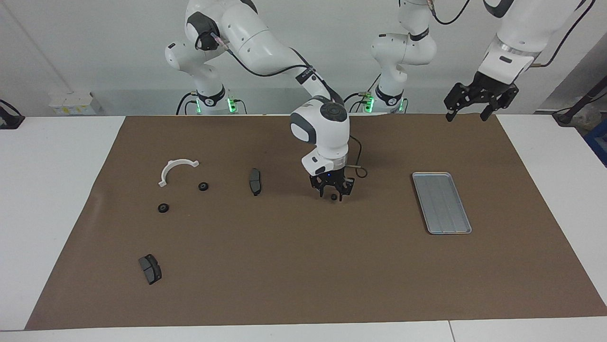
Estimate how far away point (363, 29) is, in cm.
160.4
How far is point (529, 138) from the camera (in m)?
1.199
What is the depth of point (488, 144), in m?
1.173
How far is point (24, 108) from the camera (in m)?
1.908
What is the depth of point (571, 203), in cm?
102.2
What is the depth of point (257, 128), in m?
1.204
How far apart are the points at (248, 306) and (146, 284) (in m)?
0.302
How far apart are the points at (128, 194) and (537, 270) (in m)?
1.331
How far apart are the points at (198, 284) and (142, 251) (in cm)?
21.4
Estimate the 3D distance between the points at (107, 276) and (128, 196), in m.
0.267
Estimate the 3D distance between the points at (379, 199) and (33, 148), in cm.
130.5
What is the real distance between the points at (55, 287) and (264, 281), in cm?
58.6
